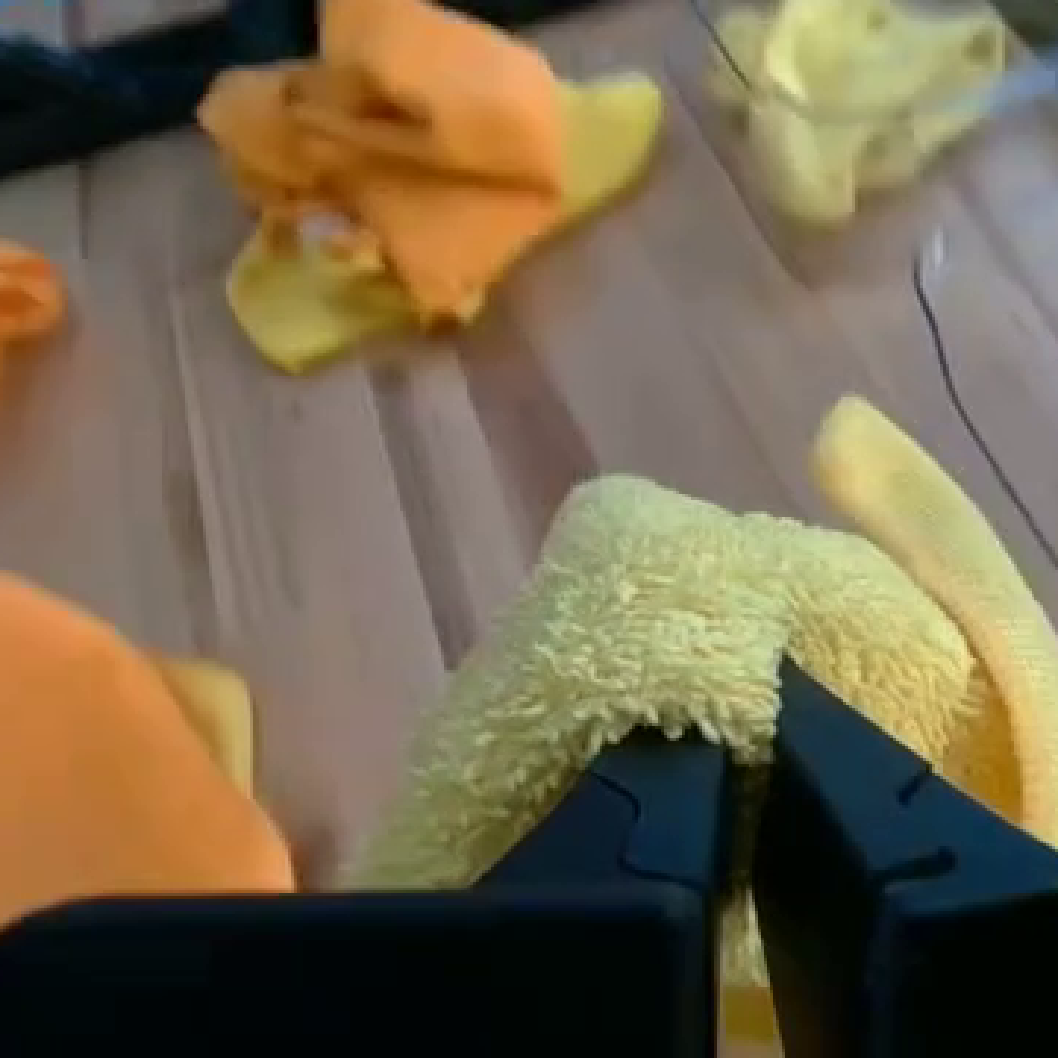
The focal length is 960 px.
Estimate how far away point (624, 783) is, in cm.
7.3
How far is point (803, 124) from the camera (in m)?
0.470
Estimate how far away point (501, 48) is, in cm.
45.2
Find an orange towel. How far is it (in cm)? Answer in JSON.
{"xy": [392, 136], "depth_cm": 43.7}
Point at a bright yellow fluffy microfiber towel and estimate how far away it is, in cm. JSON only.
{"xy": [680, 589], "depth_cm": 10.5}
